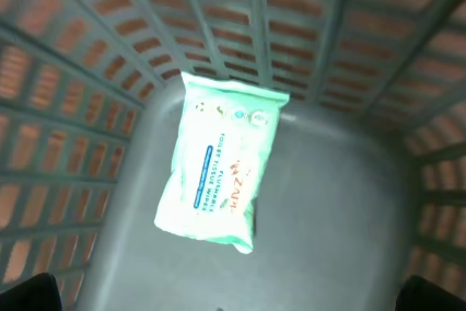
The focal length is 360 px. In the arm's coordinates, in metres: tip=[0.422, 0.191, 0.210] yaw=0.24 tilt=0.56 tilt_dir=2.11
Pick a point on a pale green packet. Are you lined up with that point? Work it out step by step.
Pale green packet: at (231, 108)
Where the gripper would land: (266, 229)
Gap right in the image ≈ -0.025 m
Gap up in the image ≈ 0.091 m
Image right, in the arm's axes = (cos(yaw), sin(yaw)) = (cos(0.24), sin(0.24)) = (0.971, 0.238)
Image up, in the arm's axes = (-sin(yaw), cos(yaw)) = (-0.238, 0.971)
Move = gap right × image right + gap up × image up = -0.025 × (0.971, 0.238) + 0.091 × (-0.238, 0.971) = (-0.046, 0.082) m
Goal = tip + move = (0.422, 0.191) + (-0.046, 0.082) = (0.376, 0.273) m
Length of the move = √((-0.046)² + 0.082²) = 0.094 m
Lined up (within 0.02 m)? 0.094 ≥ 0.02, so no
